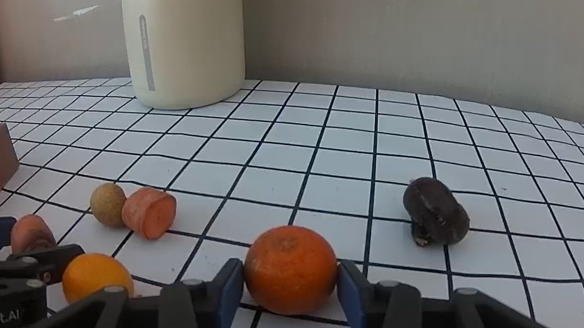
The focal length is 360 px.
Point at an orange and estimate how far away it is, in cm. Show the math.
Position in the image: (290, 272)
Opposite edges: (244, 270), (336, 270)
Size in pixels = 336 - 244 = 92 px
True size: about 3.5 cm
Distance = focal length * true size / size in pixels = 360 * 3.5 / 92 = 13.7 cm
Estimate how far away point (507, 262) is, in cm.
18.0
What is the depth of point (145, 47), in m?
0.318
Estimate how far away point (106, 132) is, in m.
0.325
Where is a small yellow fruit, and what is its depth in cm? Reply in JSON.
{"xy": [107, 200], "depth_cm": 19.8}
